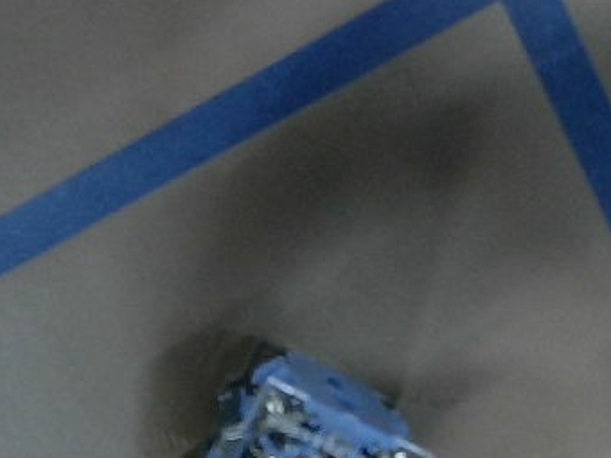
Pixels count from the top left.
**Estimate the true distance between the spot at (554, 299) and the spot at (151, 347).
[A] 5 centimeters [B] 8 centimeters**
B

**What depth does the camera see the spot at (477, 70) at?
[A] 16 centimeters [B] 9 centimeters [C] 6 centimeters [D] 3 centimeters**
A

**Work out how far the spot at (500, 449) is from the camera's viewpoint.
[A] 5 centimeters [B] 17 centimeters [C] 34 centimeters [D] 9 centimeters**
B

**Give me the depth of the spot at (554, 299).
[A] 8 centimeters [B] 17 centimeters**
B

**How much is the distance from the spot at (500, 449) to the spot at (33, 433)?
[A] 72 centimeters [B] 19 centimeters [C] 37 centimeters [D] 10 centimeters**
D

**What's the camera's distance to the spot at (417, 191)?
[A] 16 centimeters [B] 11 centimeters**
A

